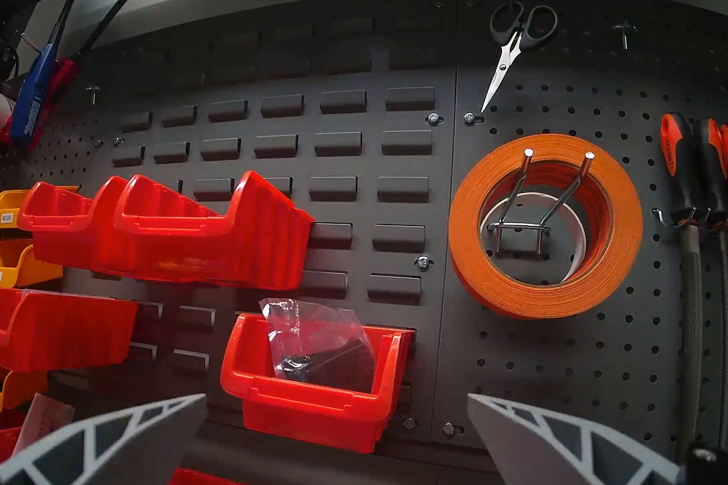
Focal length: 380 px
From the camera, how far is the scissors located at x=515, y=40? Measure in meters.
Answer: 0.316 m
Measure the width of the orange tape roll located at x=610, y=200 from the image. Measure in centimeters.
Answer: 11.7 cm
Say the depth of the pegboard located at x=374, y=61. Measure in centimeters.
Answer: 40.8 cm
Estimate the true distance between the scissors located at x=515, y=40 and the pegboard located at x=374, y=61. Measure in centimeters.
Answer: 15.4 cm
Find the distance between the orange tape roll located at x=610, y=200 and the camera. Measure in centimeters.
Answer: 21.3 cm
